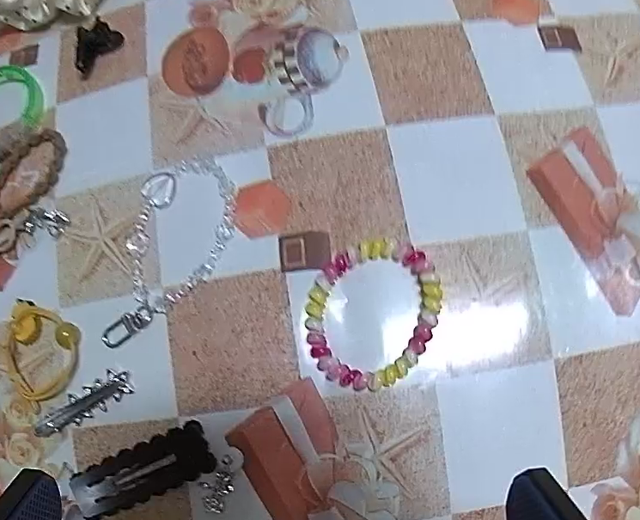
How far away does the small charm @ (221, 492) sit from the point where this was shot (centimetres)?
That's 24.2 cm.
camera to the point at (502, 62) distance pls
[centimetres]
Close to 28.5 cm.
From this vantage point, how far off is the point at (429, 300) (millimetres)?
Maybe 257 mm.
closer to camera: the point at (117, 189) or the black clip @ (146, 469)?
The black clip @ (146, 469) is the nearer one.
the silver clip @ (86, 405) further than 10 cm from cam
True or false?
true
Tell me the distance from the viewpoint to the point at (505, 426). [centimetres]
It's about 24.0 cm away.
